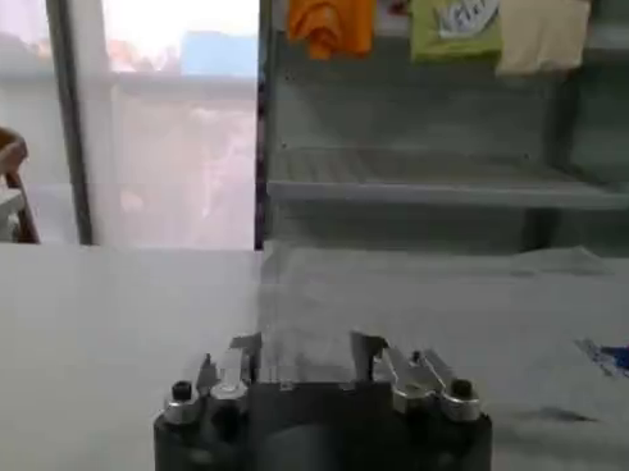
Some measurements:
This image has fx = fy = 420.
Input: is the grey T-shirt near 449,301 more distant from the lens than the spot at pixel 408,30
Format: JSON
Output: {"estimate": false}
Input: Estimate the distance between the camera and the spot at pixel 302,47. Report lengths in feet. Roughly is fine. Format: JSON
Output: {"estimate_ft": 4}
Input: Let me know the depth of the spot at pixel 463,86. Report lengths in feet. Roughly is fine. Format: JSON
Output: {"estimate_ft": 4}
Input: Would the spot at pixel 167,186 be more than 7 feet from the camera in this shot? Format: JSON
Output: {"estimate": false}
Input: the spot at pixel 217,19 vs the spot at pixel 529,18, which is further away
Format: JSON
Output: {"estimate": "spot at pixel 217,19"}
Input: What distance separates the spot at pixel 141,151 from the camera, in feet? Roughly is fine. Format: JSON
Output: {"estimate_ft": 5}
